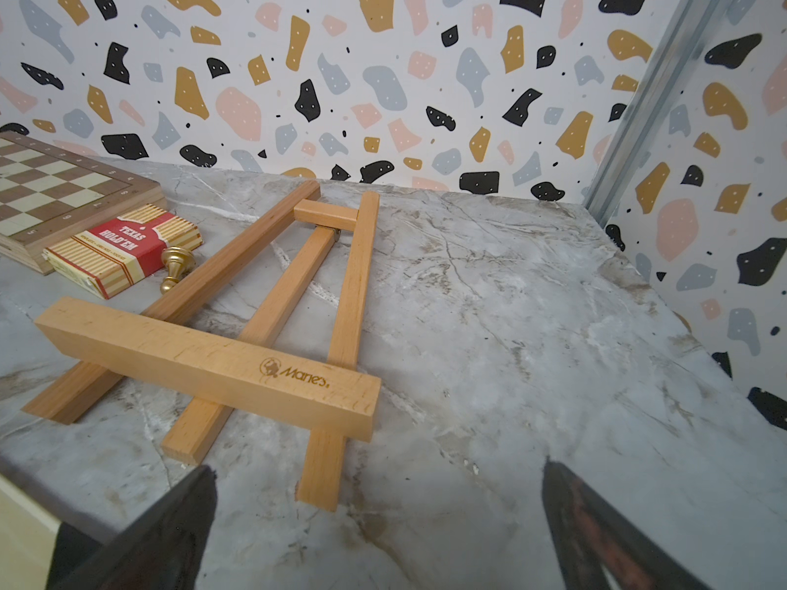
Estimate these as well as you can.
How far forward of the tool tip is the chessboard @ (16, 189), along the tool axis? The chessboard @ (16, 189): 240 mm.
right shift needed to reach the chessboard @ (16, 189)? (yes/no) No
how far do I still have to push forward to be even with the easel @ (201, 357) Looks like 75 mm.
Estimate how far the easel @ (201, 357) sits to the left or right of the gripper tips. Estimate: 93 mm left.
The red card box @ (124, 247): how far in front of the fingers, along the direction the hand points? That'd be 194 mm.
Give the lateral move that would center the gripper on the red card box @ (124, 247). Something like 212 mm left.
